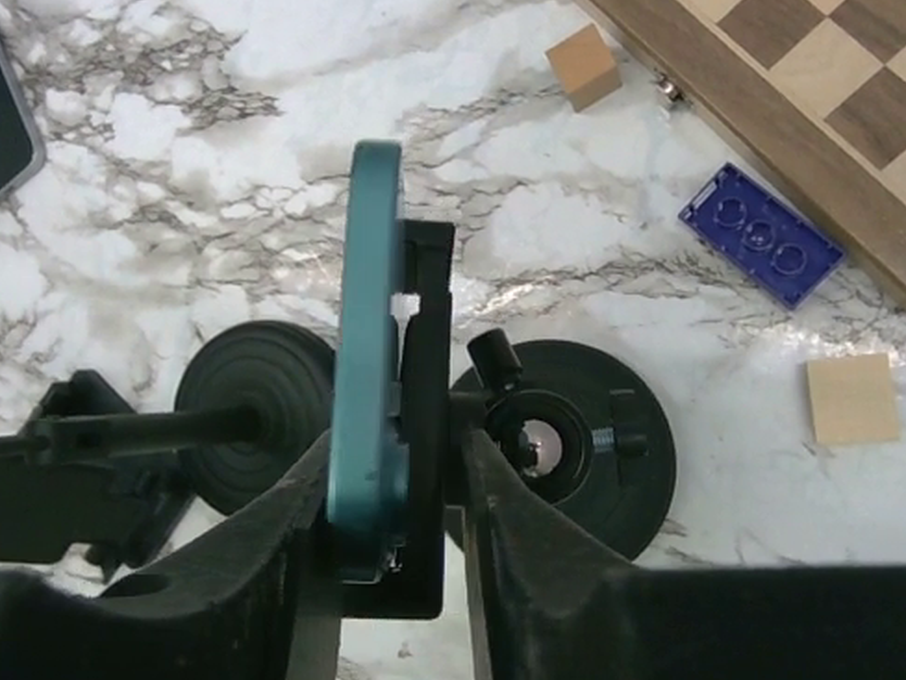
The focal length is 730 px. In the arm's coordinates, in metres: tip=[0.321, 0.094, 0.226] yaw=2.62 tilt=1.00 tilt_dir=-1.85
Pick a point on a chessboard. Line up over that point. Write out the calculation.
Chessboard: pixel (845, 34)
Going straight down, the gripper lands at: (579, 425)
Error right in the picture ≈ 0.118 m
Error up in the picture ≈ 0.159 m
Picture right, in the arm's axes = (cos(yaw), sin(yaw)) = (cos(2.62), sin(2.62)) = (-0.867, 0.498)
Picture up, in the arm's axes = (-sin(yaw), cos(yaw)) = (-0.498, -0.867)
Move = error right × picture right + error up × picture up = 0.118 × (-0.867, 0.498) + 0.159 × (-0.498, -0.867) = (-0.181, -0.079) m
Target = tip + move = (0.321, 0.094) + (-0.181, -0.079) = (0.140, 0.015) m
Length of the move = √((-0.181)² + (-0.079)²) = 0.197 m
Already lined up (within 0.02 m)? 0.197 ≥ 0.02, so no
